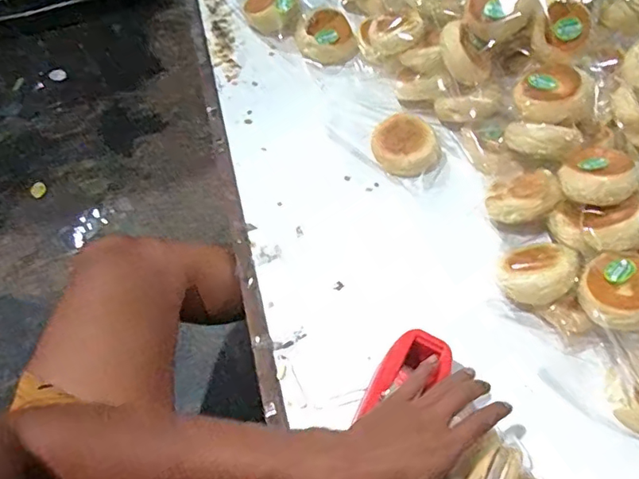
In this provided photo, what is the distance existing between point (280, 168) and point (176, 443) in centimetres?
42.9

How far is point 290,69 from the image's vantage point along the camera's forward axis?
825 millimetres

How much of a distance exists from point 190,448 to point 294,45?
2.068 feet

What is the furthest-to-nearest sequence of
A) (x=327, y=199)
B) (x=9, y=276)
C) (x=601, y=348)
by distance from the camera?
(x=9, y=276)
(x=327, y=199)
(x=601, y=348)

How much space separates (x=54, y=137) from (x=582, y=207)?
112.8 centimetres

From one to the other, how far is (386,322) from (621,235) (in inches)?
11.33

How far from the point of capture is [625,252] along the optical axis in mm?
562

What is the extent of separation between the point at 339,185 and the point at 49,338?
38.6cm

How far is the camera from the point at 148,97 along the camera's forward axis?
47.94 inches

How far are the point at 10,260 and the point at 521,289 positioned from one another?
952mm

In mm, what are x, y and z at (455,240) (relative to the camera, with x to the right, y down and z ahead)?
(181, 1, 681)

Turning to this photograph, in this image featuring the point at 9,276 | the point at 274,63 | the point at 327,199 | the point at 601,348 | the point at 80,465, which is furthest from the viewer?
the point at 9,276

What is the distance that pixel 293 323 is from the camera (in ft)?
2.120

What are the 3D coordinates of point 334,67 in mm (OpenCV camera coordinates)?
(24, -273, 817)

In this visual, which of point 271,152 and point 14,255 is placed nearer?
point 271,152

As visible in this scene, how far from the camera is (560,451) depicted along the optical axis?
55.3 cm

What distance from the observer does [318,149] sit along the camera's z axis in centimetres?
75.3

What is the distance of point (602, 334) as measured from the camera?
1.873 ft

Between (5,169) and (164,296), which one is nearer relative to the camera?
(164,296)

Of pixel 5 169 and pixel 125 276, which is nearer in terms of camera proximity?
pixel 125 276

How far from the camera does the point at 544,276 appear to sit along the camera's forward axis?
572 mm

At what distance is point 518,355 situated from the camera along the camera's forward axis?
1.975 ft

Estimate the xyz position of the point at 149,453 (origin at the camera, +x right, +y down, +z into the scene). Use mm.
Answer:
(-126, 159, 406)
